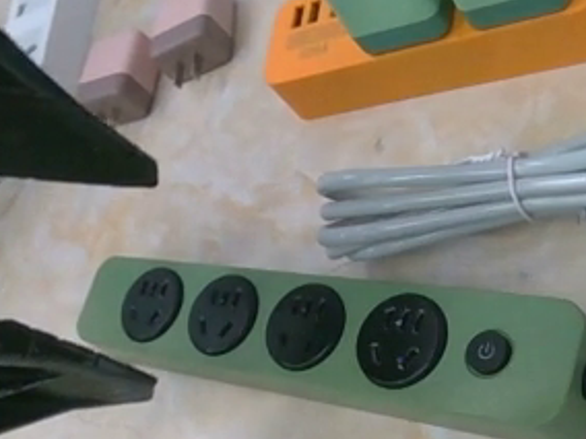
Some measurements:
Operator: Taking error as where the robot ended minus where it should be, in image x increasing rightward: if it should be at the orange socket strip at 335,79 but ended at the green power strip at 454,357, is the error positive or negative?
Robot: positive
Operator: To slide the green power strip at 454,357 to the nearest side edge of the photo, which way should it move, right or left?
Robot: right
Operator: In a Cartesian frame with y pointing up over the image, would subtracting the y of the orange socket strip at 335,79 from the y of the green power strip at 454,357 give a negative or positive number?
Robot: negative
